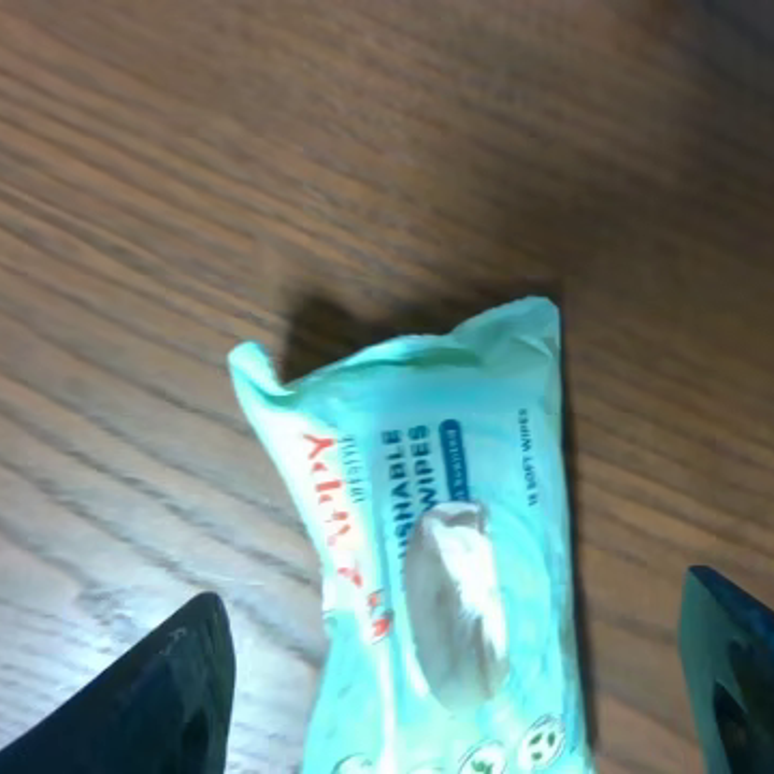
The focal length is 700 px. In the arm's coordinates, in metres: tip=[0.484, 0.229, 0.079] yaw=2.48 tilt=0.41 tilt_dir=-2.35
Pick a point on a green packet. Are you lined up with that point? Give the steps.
Green packet: at (409, 437)
Going straight down, the gripper lands at: (422, 552)
Offset right in the image ≈ -0.004 m
Offset up in the image ≈ 0.023 m
Image right, in the arm's axes = (cos(yaw), sin(yaw)) = (cos(2.48), sin(2.48)) = (-0.789, 0.614)
Image up, in the arm's axes = (-sin(yaw), cos(yaw)) = (-0.614, -0.789)
Move = offset right * image right + offset up * image up = -0.004 * (-0.789, 0.614) + 0.023 * (-0.614, -0.789) = (-0.011, -0.021) m
Goal = tip + move = (0.484, 0.229) + (-0.011, -0.021) = (0.473, 0.208) m
Length of the move = sqrt((-0.011)^2 + (-0.021)^2) = 0.024 m
Lined up (within 0.02 m)? 0.024 >= 0.02, so no
